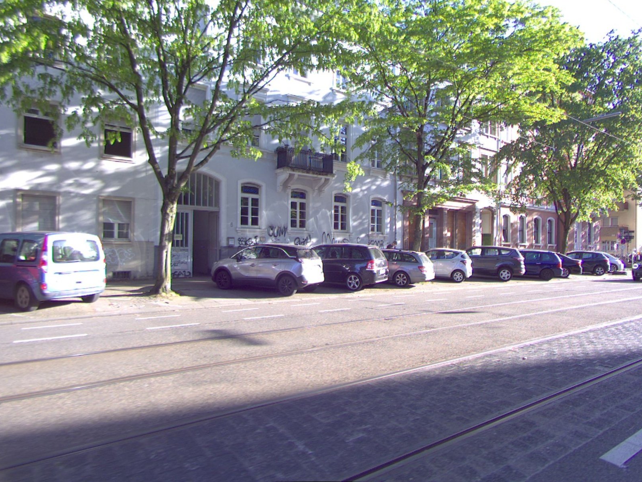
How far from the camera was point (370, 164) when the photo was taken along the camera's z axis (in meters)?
23.5

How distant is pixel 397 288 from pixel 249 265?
5490 millimetres

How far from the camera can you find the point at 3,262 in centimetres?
922

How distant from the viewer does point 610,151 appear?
83.2 ft

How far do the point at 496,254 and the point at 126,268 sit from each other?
56.7ft

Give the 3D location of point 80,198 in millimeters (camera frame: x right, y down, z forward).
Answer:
(-8869, -1510, 14551)

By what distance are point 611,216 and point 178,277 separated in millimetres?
51518

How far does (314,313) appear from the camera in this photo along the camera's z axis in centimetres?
894

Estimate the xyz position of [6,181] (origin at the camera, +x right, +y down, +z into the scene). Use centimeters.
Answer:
(-1060, -193, 1335)

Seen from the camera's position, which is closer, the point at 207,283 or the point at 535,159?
the point at 207,283

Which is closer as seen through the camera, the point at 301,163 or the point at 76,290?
the point at 76,290

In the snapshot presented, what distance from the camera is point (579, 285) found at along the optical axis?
1656 cm

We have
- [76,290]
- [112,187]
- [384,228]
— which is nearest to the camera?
[76,290]

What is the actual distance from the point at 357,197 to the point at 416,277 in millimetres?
7723

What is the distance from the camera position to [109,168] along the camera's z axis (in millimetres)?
15097

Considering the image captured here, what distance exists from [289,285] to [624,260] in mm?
35742

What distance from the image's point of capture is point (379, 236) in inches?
910

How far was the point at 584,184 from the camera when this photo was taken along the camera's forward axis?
22539 millimetres

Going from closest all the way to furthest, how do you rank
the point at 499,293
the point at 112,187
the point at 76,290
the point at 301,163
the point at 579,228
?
the point at 76,290, the point at 499,293, the point at 112,187, the point at 301,163, the point at 579,228

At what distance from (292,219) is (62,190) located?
11264 mm

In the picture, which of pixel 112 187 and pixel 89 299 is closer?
pixel 89 299

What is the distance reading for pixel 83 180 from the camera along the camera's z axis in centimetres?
1461

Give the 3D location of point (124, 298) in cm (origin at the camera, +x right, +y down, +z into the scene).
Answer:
(-539, 151, 1087)
